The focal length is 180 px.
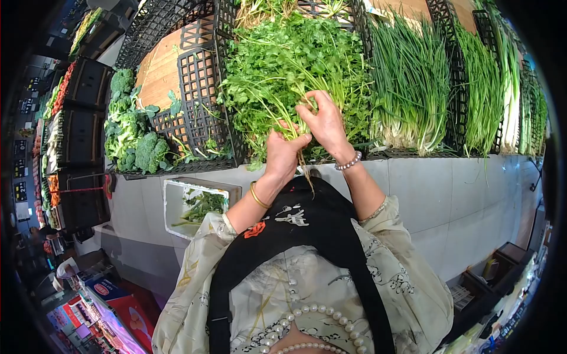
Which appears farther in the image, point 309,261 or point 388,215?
point 388,215

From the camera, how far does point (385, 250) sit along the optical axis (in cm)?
19.3

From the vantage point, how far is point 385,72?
366mm

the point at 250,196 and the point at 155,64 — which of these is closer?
the point at 250,196

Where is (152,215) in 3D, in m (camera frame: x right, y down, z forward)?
(-1.339, 0.379, 1.558)

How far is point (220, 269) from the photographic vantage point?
0.752 feet

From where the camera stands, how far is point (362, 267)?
7.41 inches

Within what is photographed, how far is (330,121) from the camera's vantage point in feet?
0.97

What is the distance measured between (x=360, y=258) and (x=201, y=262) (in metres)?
0.22

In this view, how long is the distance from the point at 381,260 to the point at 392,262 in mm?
15

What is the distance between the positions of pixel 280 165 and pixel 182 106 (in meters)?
0.42

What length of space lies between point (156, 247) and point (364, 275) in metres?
2.16

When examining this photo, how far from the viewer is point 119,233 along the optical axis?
5.020 ft

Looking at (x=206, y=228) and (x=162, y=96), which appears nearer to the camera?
(x=206, y=228)

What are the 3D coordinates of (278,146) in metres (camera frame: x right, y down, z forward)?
(-0.002, -0.060, 0.335)

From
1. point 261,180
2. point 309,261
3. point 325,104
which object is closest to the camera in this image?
point 309,261

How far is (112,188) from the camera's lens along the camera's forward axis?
1526mm

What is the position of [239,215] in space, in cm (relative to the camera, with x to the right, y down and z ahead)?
(-7.7, 7.1, 34.5)

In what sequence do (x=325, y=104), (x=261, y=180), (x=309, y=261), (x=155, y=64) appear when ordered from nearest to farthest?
(x=309, y=261) → (x=325, y=104) → (x=261, y=180) → (x=155, y=64)

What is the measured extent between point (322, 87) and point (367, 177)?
0.22 metres

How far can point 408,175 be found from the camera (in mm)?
1090

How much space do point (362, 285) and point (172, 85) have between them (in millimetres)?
708

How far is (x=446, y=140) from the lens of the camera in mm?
455
